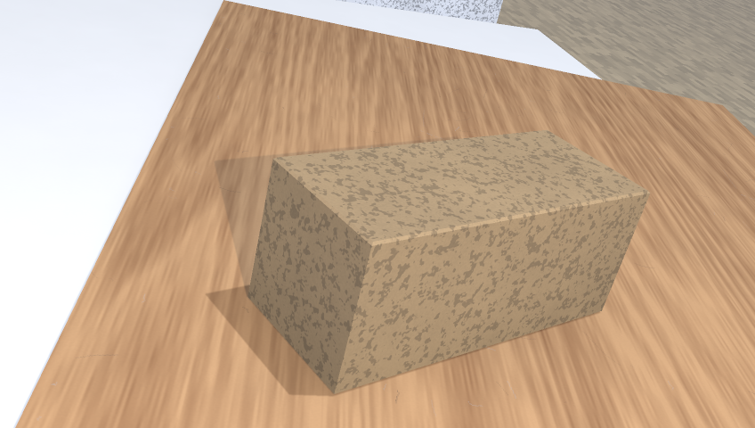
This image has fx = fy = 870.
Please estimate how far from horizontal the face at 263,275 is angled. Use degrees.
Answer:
90
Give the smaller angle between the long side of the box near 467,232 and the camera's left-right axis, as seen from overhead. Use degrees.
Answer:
37
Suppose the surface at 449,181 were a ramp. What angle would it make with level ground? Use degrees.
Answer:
0
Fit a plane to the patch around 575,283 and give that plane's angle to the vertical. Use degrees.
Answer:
0
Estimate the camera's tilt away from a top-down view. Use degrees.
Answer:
63
